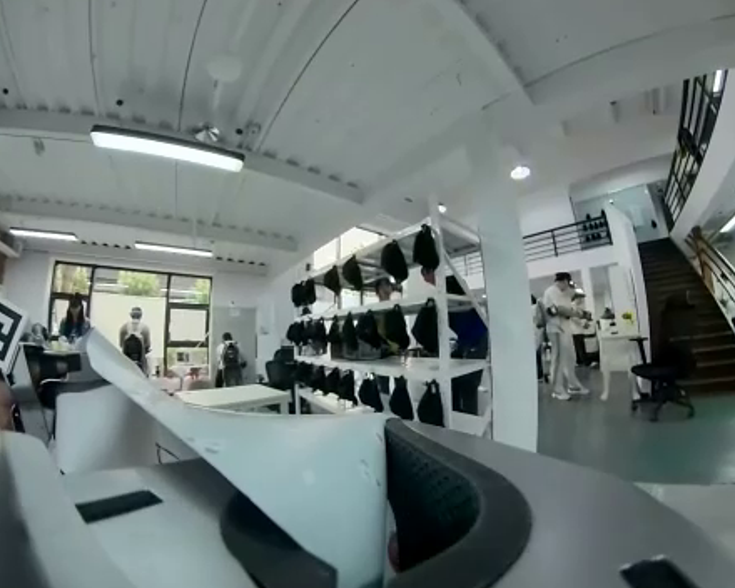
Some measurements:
(1) What's the straight distance from the spot at (x=495, y=364) over to the spot at (x=171, y=197)? (Unit: m)
Solution: approx. 3.77 m
(2) If I'm looking through this camera, how far away is the spot at (x=276, y=97)? (Unit: m)
Solution: approx. 1.50 m
(3) Q: distance between the spot at (x=276, y=97) and the spot at (x=324, y=316)? (Unit: m)
Solution: approx. 1.74 m
(4) Which sits further from the lens, the spot at (x=324, y=316) or the spot at (x=229, y=328)?
Solution: the spot at (x=229, y=328)
